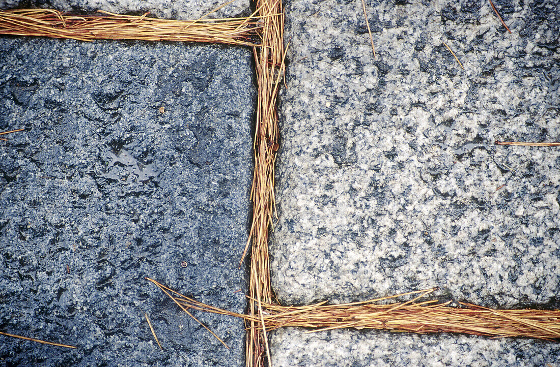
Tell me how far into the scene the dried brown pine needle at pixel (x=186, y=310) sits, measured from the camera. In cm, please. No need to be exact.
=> Roughly 30 centimetres.
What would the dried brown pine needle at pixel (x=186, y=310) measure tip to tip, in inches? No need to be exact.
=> Roughly 3 inches.
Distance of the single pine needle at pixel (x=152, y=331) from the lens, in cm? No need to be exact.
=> Roughly 30 centimetres.
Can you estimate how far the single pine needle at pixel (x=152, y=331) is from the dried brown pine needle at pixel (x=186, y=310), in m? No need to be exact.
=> Roughly 0.03 metres.
